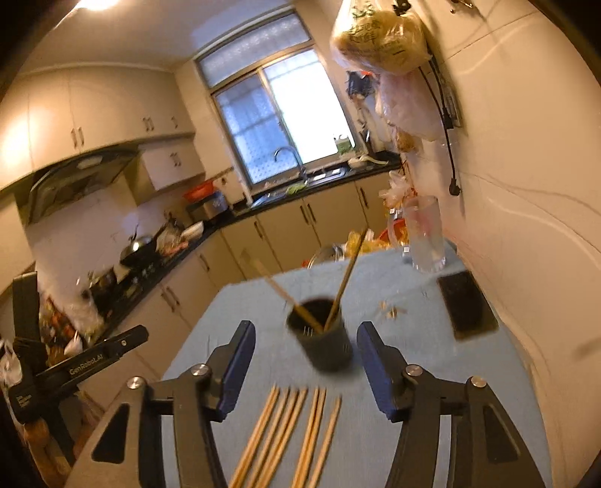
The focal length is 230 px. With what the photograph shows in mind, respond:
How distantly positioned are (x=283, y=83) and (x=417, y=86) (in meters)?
1.78

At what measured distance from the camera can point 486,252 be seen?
48.9cm

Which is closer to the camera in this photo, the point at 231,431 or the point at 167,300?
the point at 231,431

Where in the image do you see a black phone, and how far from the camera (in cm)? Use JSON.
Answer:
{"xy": [466, 304], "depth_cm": 33.0}

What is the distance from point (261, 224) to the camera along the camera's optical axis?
169.3cm

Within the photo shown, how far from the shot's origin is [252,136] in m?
2.01

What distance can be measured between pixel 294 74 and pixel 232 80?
0.64 metres

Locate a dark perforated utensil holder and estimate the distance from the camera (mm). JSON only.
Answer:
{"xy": [331, 347], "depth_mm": 314}

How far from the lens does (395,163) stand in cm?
130.7

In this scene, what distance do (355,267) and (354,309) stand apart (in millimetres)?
162

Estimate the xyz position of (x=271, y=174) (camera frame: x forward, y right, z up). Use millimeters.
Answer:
(2196, -336, 910)

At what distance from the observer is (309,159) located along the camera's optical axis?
2055 mm

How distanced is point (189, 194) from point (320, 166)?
1.27 m

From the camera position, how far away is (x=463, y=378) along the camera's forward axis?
0.765 feet

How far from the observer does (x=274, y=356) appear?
416 mm

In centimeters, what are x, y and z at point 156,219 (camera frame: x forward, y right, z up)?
(176.7, -133.9, 41.5)

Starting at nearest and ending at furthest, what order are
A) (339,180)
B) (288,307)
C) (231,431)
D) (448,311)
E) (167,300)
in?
(231,431) < (448,311) < (288,307) < (167,300) < (339,180)

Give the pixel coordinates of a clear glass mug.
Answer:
(424,236)

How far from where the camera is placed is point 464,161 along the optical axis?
0.47 m

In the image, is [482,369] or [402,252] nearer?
[482,369]
